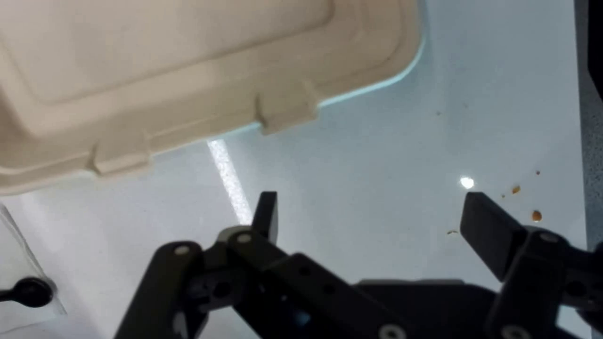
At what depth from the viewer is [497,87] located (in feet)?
0.686

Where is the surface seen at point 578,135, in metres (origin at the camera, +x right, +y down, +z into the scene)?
(0.175, -0.022, 0.221)

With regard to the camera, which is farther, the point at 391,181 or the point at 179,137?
the point at 391,181

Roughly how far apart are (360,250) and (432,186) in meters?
0.064

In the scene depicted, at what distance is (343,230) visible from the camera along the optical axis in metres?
0.227

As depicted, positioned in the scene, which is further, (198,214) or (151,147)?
(198,214)

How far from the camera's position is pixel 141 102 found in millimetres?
195

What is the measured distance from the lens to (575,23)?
0.664ft

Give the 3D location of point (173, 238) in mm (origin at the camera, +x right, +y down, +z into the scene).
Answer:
(-83, 43, 218)

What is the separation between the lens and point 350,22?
0.191m

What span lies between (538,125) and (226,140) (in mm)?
193

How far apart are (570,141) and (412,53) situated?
0.135 m

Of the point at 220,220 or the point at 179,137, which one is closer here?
the point at 179,137

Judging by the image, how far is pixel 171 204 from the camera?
212 millimetres

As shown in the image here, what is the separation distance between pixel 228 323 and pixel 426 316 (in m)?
0.187

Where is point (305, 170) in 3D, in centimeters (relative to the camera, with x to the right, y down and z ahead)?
(0.0, 0.0, 21.4)

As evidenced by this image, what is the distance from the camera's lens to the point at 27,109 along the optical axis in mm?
191

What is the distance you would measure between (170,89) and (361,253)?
15.7cm

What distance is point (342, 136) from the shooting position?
21.0 cm

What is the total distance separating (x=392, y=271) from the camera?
238 millimetres

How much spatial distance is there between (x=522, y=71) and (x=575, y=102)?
4.2 centimetres
